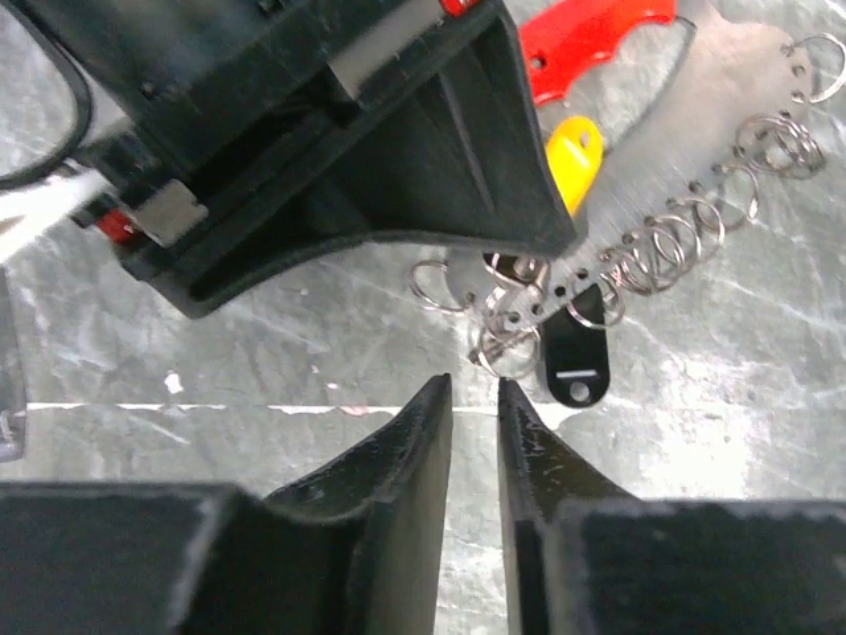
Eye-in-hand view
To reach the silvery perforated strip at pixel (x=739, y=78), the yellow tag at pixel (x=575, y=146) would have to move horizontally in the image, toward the right.
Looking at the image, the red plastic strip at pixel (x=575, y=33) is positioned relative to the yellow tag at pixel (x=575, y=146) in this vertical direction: up.
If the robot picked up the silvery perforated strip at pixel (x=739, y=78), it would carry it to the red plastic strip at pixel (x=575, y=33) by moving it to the left in the frame.
